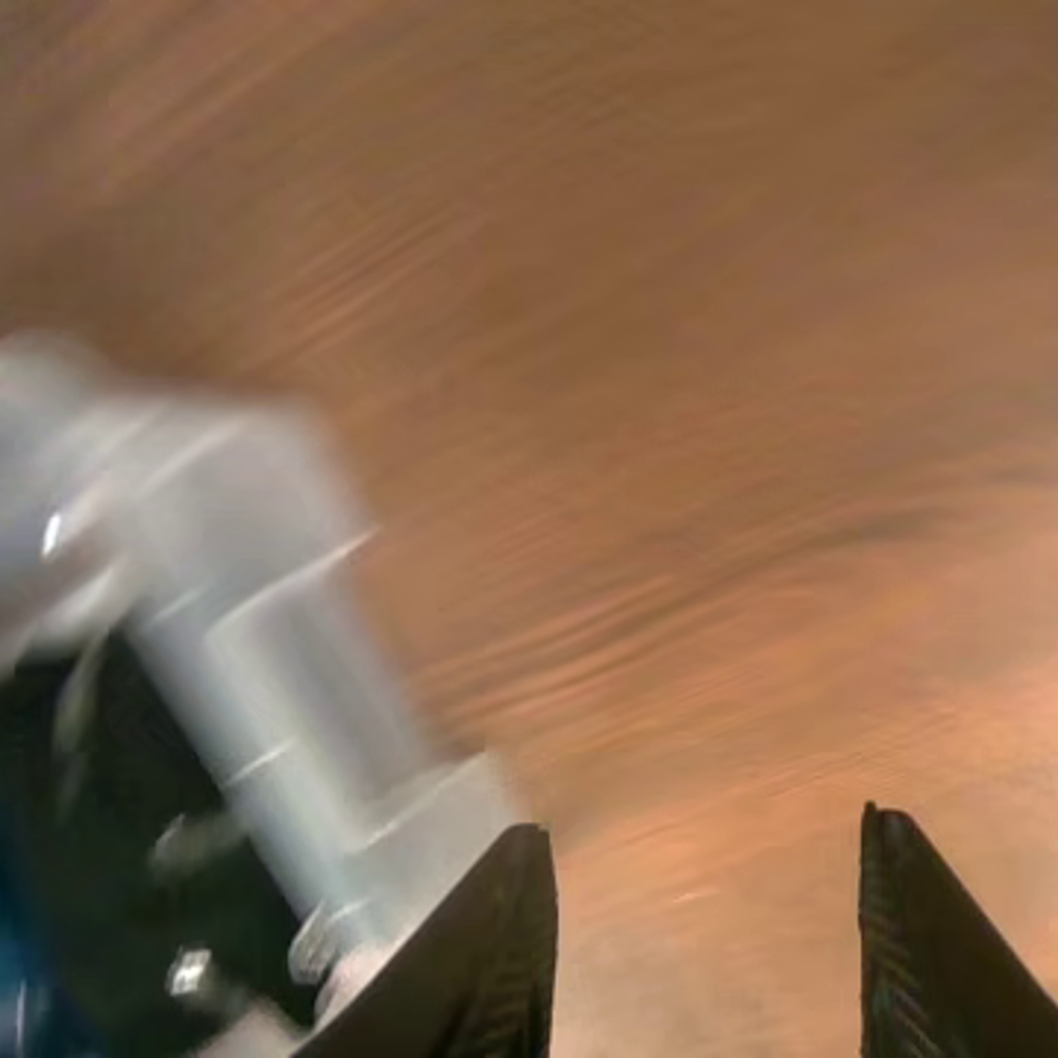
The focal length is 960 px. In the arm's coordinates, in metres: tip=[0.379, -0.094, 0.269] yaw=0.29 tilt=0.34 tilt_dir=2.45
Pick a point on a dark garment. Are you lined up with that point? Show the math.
Dark garment: at (89, 794)
Spot straight below the gripper: (808, 510)
Offset right in the picture ~ -0.297 m
Offset up in the picture ~ -0.125 m
Picture right, in the arm's axes = (cos(yaw), sin(yaw)) = (cos(0.29), sin(0.29)) = (0.958, 0.286)
Picture up, in the arm's axes = (-sin(yaw), cos(yaw)) = (-0.286, 0.958)
Move = offset right * picture right + offset up * picture up = -0.297 * (0.958, 0.286) + (-0.125) * (-0.286, 0.958) = (-0.249, -0.205) m
Goal = tip + move = (0.379, -0.094) + (-0.249, -0.205) = (0.130, -0.299) m
Length of the move = sqrt((-0.249)**2 + (-0.205)**2) = 0.323 m
Lined up (within 0.02 m)? 0.323 >= 0.02, so no
